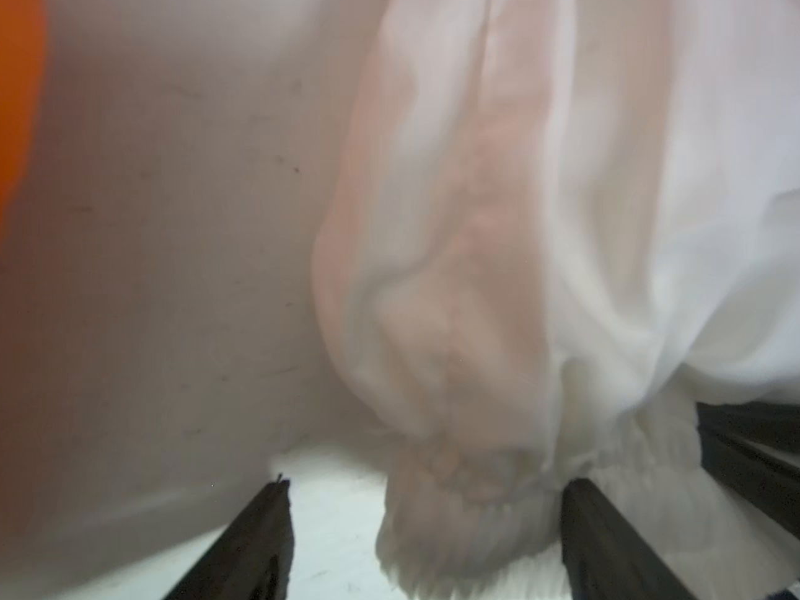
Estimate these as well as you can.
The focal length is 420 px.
<question>Let me know the depth of the waistband at (461, 515).
a. 1.9 in
b. 3.5 in</question>
<answer>b</answer>
<question>What lateral offset separates the waistband at (461, 515) from the gripper's fingertips?</question>
<answer>0.2 in right</answer>
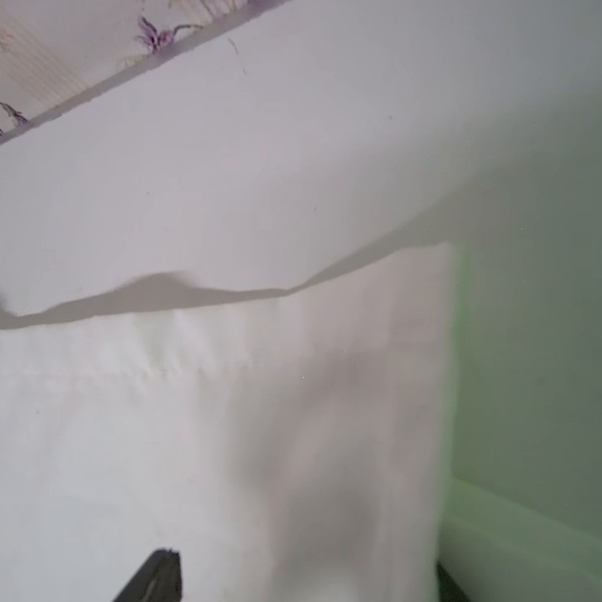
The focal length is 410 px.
<question>Let me know the depth of the stitched hem at (74, 356).
a. 6.1 in
b. 10.0 in</question>
<answer>a</answer>
<question>What lateral offset separates the stitched hem at (74, 356) from the gripper's fingertips?
a. 3.2 in left
b. 3.2 in right</question>
<answer>a</answer>
